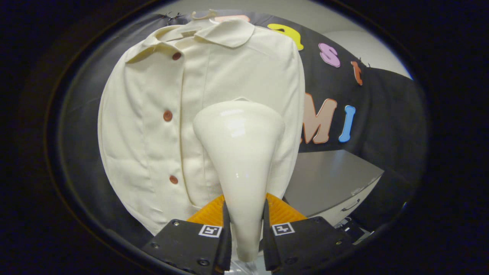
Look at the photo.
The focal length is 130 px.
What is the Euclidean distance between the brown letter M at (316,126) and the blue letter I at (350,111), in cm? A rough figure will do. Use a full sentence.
The brown letter M at (316,126) and the blue letter I at (350,111) sit about 37 centimeters from each other.
